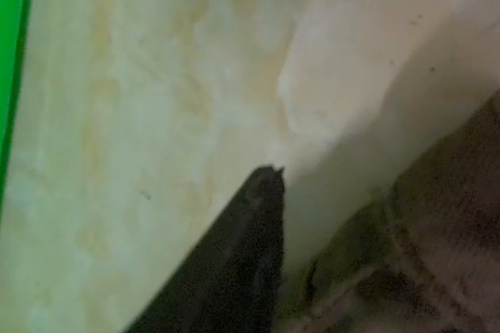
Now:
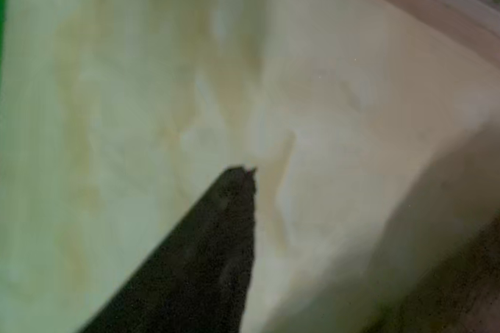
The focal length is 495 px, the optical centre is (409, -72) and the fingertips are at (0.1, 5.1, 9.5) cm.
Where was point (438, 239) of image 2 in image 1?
[427, 120]
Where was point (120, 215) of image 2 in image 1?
[137, 103]
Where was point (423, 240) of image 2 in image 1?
[413, 122]
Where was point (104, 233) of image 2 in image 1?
[121, 121]
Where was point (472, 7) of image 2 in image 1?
out of view
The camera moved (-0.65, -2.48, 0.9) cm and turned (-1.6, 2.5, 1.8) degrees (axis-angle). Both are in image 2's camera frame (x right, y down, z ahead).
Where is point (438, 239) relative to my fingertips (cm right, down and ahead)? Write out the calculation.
Match in image 1: (427, 120)
Lens distortion: small
Corrected for the turn = (427, 120) rotated by (1.6, -2.5, -1.8) degrees = (411, 104)
Disparity in y = 104 - 239 = -135 px
Pixels from centre = 104 - (-72) = 176 px
Depth = (focal length * move down - pixels from centre * move ahead) / disparity = (495 * (-2.48) - 176 * 0.9) / (-135) = (-1227.6 - 158.4) / (-135) = -1386 / (-135) = 10.3 cm
Right of the camera: about 0.6 cm
Down from the camera: about 6.1 cm
From the fingertips = (right, down, depth) - fingertips = (0.6, 6.1, 10.3) - (0.1, 5.1, 9.5) = (0.5, 1.0, 0.8) cm
Would closing now pinch that exact spot? maybe
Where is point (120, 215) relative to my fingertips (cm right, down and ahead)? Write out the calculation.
Match in image 1: (137, 103)
Lens distortion: small
Corrected for the turn = (137, 103) rotated by (1.6, -2.5, -1.8) degrees = (117, 101)
Disparity in y = 101 - 215 = -114 px
Pixels from centre = 101 - (-72) = 173 px
Depth = (focal length * move down - pixels from centre * move ahead) / disparity = (495 * (-2.48) - 173 * 0.9) / (-114) = (-1227.6 - 155.7) / (-114) = -1383.3 / (-114) = 12.1 cm
Right of the camera: about -7.0 cm
Down from the camera: about 6.5 cm
From the fingertips = (right, down, depth) - fingertips = (-7.0, 6.5, 12.1) - (0.1, 5.1, 9.5) = (-7.1, 1.4, 2.6) cm
Would closing now pinch that exact spot? no
